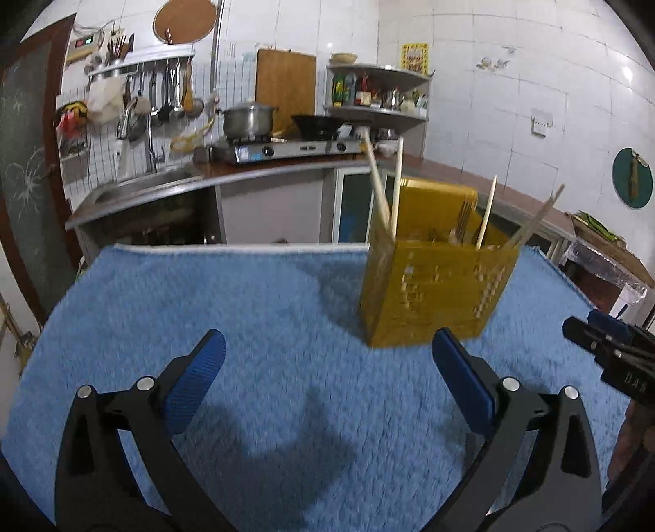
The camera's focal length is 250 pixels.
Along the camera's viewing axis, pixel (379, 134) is 66.7 in out.
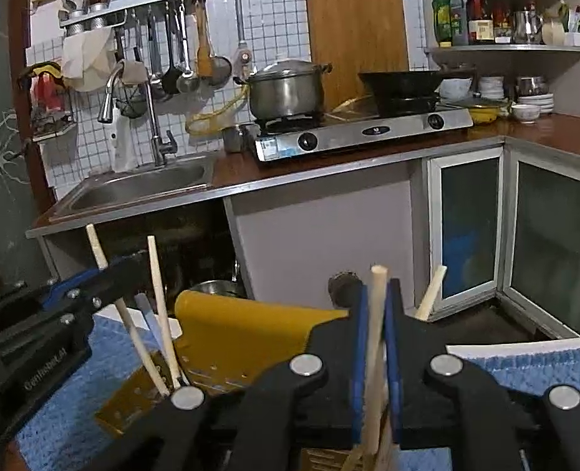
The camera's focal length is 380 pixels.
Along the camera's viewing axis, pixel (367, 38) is 55.1 in out.
